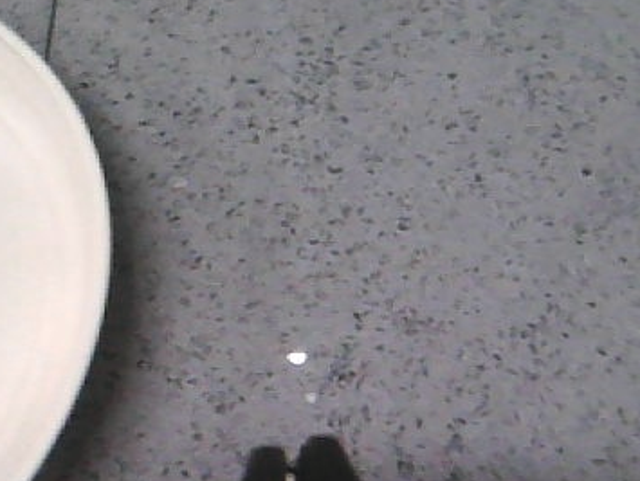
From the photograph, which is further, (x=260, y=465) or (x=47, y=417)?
(x=47, y=417)

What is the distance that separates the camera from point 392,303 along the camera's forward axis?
231 mm

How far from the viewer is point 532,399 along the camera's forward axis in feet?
0.722

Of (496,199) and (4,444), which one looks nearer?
(4,444)

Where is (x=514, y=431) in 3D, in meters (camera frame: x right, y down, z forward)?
(0.047, 0.046, 0.215)

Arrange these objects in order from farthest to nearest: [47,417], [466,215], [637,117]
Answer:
1. [637,117]
2. [466,215]
3. [47,417]

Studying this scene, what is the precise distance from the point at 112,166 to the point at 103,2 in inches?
2.48

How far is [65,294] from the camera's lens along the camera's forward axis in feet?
0.691

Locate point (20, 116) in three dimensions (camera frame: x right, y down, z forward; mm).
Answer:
(-79, -33, 235)

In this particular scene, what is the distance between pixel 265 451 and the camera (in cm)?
11.0

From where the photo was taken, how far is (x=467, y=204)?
24.8 cm

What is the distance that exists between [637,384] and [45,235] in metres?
0.153

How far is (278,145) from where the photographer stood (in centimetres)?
25.5

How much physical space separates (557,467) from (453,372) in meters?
0.033

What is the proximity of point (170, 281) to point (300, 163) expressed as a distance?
5.2 centimetres

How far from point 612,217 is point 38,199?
155mm

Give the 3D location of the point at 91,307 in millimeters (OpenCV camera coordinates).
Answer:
(-51, 15, 195)

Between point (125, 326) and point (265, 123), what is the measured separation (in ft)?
0.244

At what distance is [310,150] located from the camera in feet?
0.836

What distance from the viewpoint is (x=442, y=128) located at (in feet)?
0.859

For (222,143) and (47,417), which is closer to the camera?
(47,417)

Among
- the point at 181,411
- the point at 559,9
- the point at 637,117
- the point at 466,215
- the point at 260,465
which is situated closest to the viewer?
the point at 260,465

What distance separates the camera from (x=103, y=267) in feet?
0.650
